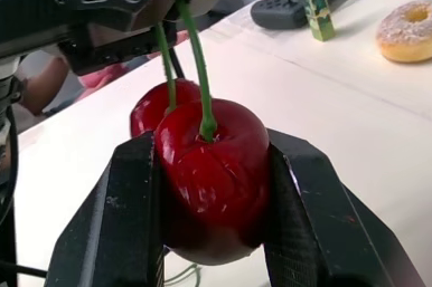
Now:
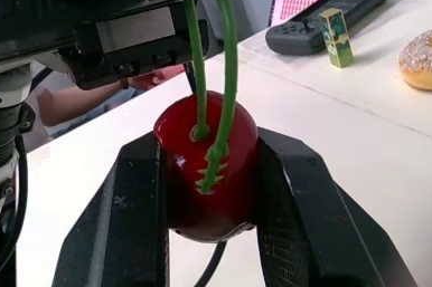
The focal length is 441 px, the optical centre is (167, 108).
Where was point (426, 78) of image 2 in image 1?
[401, 51]
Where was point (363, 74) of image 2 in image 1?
[343, 47]
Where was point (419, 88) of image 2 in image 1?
[394, 61]
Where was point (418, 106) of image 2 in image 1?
[393, 79]
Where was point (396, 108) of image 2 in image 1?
[373, 81]
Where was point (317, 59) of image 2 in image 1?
[300, 33]
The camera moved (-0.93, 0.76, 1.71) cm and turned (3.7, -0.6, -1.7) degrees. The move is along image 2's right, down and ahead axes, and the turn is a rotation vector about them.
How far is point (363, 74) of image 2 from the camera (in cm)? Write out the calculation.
In image 1: (343, 47)
Lens distortion: small
With the camera's turn undone = (343, 47) rotated by (-3.7, 0.6, 1.7) degrees = (349, 81)
Disparity in x = 349 - 363 = -14 px
Pixels from centre = 349 - 167 = 182 px
Depth = (focal length * move right - pixels from centre * move ahead) / disparity = (441 * (-0.93) - 182 * 1.71) / (-14) = (-410.13 - 311.22) / (-14) = -721.35 / (-14) = 51.5 cm
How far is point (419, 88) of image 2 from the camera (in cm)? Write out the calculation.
In image 1: (394, 61)
Lens distortion: small
With the camera's turn undone = (394, 61) rotated by (-3.7, 0.6, 1.7) degrees = (400, 96)
Disparity in x = 400 - 419 = -19 px
Pixels from centre = 400 - 167 = 233 px
Depth = (focal length * move right - pixels from centre * move ahead) / disparity = (441 * (-0.93) - 233 * 1.71) / (-19) = (-410.13 - 398.43) / (-19) = -808.56 / (-19) = 42.6 cm
